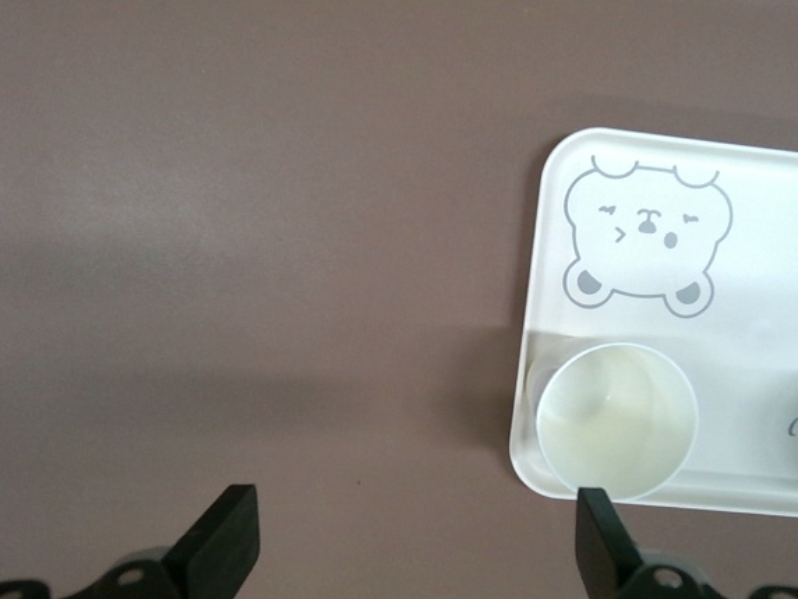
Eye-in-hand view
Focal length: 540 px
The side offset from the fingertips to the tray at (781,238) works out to 21.2 cm right.
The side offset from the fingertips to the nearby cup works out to 10.9 cm right.
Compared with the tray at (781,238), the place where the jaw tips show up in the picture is lower.
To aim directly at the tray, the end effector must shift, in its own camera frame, up.
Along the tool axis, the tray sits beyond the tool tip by 17.2 cm.
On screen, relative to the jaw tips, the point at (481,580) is lower.
